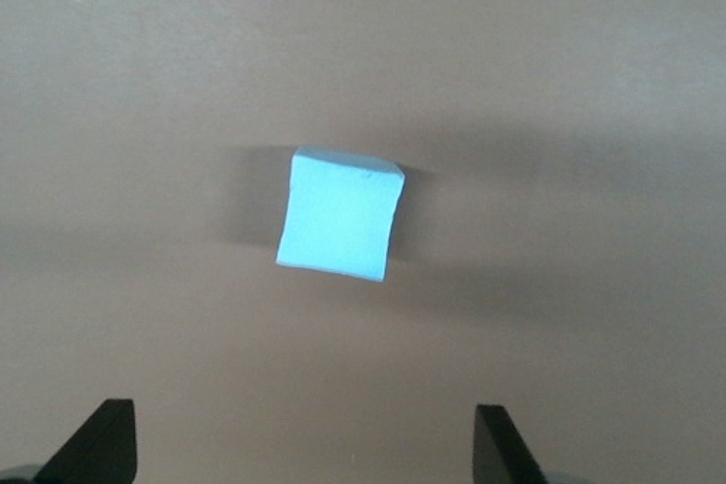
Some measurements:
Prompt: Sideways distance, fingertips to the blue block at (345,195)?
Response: Maybe 1.2 cm to the right.

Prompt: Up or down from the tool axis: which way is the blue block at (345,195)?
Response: Move up.

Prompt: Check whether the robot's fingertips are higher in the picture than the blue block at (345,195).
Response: No.

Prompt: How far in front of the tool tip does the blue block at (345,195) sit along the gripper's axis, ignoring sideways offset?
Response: The blue block at (345,195): 14.1 cm.

